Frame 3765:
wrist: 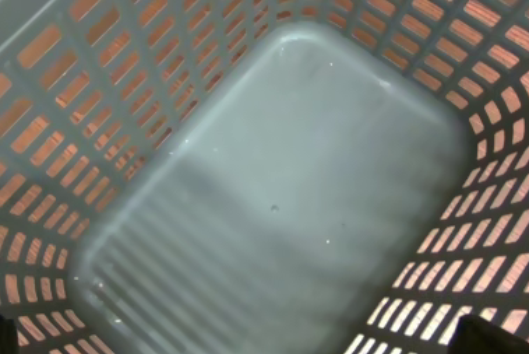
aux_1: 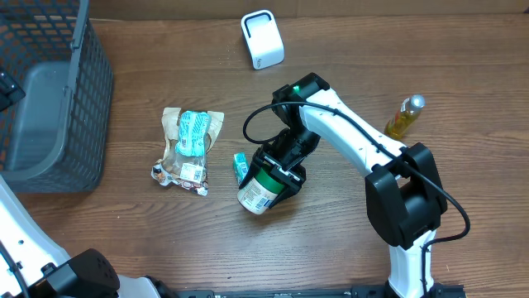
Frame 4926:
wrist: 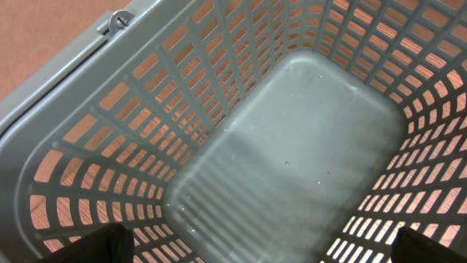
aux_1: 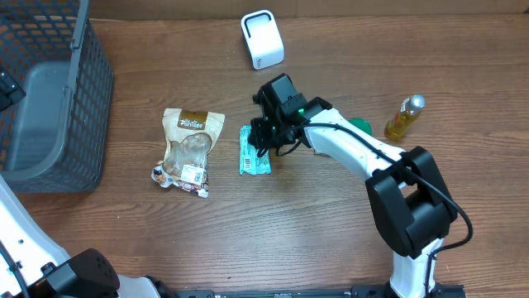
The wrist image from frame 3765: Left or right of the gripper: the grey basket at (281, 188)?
Going by the photo, right.
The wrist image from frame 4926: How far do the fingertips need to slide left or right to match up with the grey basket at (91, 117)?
About 11.4 centimeters left, I think.
